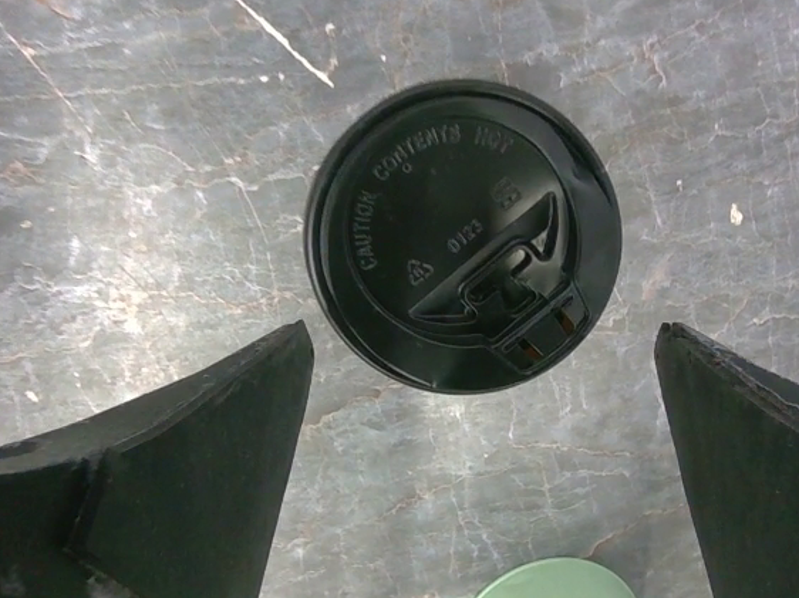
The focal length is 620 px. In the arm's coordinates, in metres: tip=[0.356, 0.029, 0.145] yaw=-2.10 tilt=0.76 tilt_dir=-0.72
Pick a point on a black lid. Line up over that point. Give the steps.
Black lid: at (464, 226)
Spot straight below the gripper: (471, 320)
Error right in the picture ≈ -0.002 m
Error up in the picture ≈ 0.025 m
Picture right, in the arm's axes = (cos(yaw), sin(yaw)) = (cos(-2.10), sin(-2.10)) = (-0.505, -0.863)
Picture up, in the arm's axes = (-sin(yaw), cos(yaw)) = (0.863, -0.505)
Move = error right × picture right + error up × picture up = -0.002 × (-0.505, -0.863) + 0.025 × (0.863, -0.505) = (0.023, -0.011) m
Target = tip + move = (0.356, 0.029) + (0.023, -0.011) = (0.379, 0.018) m
Length of the move = √(0.023² + (-0.011)²) = 0.025 m
Already lined up (within 0.02 m)? 0.025 ≥ 0.02, so no
